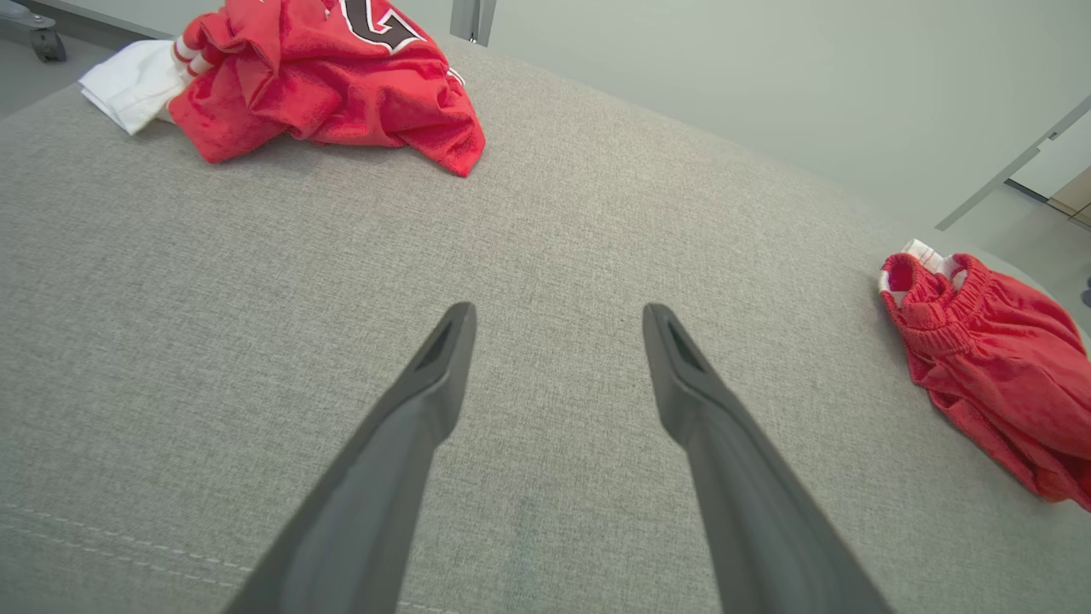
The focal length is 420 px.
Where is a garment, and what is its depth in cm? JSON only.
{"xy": [324, 71], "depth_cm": 21.2}
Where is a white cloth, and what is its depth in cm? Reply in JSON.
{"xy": [130, 86], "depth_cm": 21.0}
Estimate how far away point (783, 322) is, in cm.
25.2
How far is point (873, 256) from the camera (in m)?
0.343
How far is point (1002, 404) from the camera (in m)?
0.223
